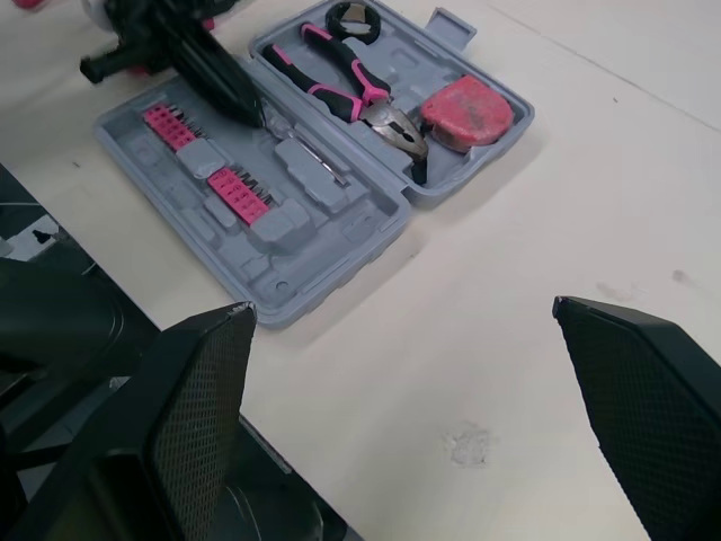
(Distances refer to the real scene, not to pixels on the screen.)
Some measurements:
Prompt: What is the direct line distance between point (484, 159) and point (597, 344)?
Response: 24.1 cm.

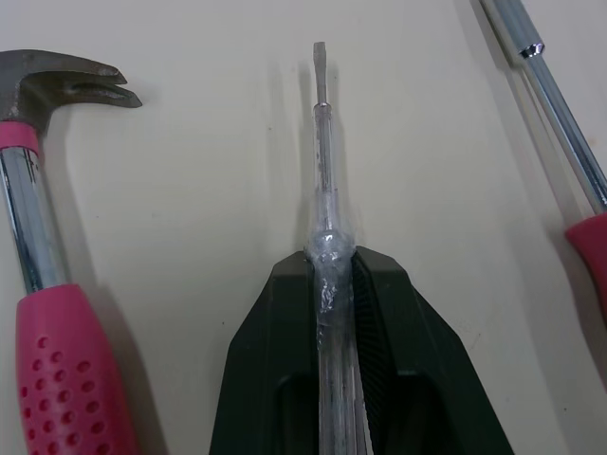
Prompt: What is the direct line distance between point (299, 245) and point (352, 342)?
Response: 3.2 cm.

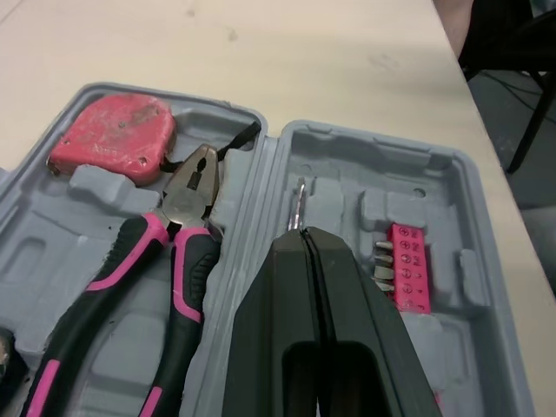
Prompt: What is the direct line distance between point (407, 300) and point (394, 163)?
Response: 9.1 cm.

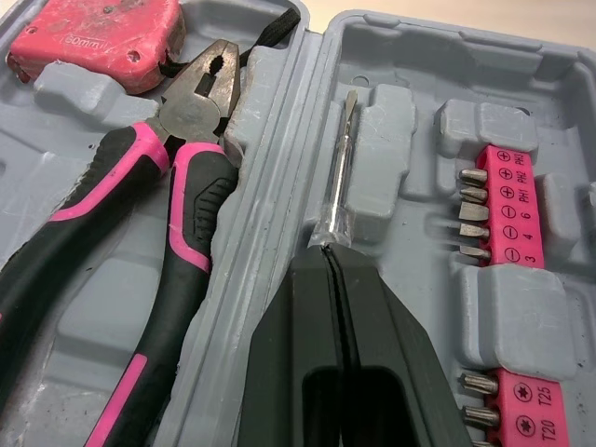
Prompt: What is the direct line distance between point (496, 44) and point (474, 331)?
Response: 12.6 cm.

